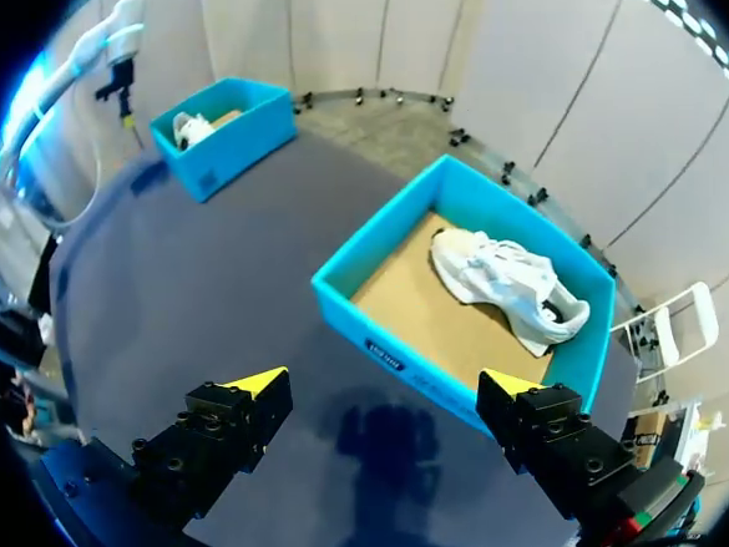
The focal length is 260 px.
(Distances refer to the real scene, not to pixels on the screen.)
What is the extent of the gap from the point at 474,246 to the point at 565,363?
0.25 metres

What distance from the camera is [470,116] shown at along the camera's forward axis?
1734mm

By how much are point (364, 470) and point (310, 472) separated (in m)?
0.08

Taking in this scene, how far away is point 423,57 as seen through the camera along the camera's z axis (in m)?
1.81

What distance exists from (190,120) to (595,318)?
1043 mm

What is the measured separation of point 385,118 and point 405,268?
2118 mm

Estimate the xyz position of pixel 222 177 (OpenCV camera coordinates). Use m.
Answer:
(-0.329, -0.219, 0.511)

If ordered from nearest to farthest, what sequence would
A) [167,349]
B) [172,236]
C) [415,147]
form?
[167,349] → [172,236] → [415,147]

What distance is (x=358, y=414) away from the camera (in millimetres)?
334

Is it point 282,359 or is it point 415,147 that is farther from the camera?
point 415,147

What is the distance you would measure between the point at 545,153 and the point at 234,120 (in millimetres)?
1908

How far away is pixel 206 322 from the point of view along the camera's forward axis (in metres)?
0.39

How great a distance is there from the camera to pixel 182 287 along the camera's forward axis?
16.24 inches

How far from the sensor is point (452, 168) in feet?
1.29

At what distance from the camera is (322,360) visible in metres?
0.37

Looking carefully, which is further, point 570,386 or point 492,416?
point 570,386

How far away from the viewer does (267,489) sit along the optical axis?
269 millimetres

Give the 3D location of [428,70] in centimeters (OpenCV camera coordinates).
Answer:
(56.8, -198.4, 193.5)

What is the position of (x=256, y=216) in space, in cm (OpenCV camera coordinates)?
(-21.9, -11.5, 48.9)

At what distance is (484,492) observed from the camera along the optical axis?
267 mm

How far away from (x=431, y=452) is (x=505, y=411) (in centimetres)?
30.6

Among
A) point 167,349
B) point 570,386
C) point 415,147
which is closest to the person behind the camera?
point 570,386
